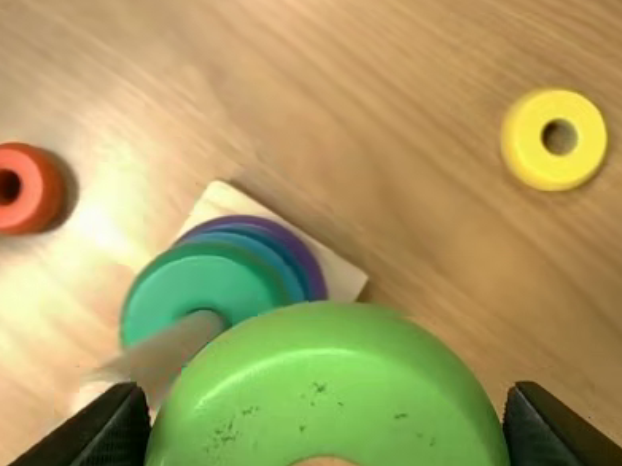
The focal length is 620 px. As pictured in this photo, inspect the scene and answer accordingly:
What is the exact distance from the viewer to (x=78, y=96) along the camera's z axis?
30.3 cm

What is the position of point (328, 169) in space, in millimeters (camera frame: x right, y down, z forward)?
(9, -31, 300)

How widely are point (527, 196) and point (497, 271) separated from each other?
0.128 ft

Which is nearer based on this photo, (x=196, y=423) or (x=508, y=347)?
(x=196, y=423)

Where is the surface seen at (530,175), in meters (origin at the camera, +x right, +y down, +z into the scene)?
(0.101, -0.026, 0.280)

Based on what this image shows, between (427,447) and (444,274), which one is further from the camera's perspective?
(444,274)

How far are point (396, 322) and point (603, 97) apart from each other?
0.838 feet

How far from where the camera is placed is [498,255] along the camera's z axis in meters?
0.298

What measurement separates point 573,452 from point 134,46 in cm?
28.5

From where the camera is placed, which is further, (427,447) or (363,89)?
(363,89)

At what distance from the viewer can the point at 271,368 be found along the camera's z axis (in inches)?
3.19

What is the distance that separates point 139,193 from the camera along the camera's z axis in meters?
0.303

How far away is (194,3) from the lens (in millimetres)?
300

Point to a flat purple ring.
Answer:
(309,260)

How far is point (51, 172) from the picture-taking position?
0.960ft

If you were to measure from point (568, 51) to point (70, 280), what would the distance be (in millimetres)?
268

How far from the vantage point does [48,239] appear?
1.001 ft

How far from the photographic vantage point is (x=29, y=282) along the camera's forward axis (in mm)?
306
